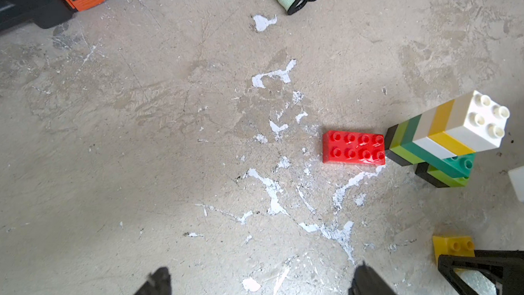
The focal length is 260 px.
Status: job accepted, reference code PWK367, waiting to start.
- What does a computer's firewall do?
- It filters network traffic to block unwanted connections.
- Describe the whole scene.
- A worn grey-beige floor fills most of the view, with toy bricks on the right side. A red brick lies beside a multicoloured stack, and a yellow one is near a black gripper-like tool at the lower right. Parts of other objects show along the top edge.
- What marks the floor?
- Pale, irregular patches and scuffs
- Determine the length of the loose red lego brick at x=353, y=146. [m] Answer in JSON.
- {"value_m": 0.068}
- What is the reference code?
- The reference code is PWK367.
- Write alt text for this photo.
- Colourful toy bricks sit on a worn, patchy floor, seen from above.
